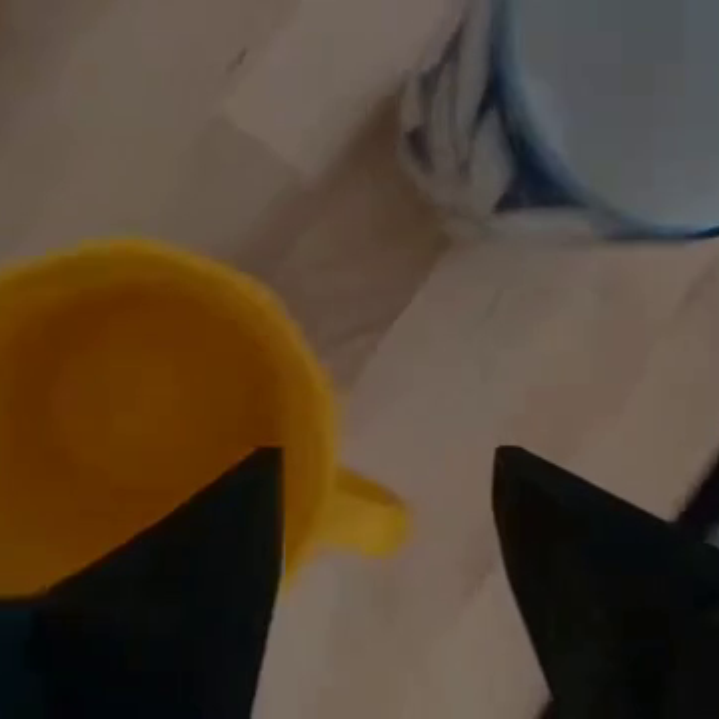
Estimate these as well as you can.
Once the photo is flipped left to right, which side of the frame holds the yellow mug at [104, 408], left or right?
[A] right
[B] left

A

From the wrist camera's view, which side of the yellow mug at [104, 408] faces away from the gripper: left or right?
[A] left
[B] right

A

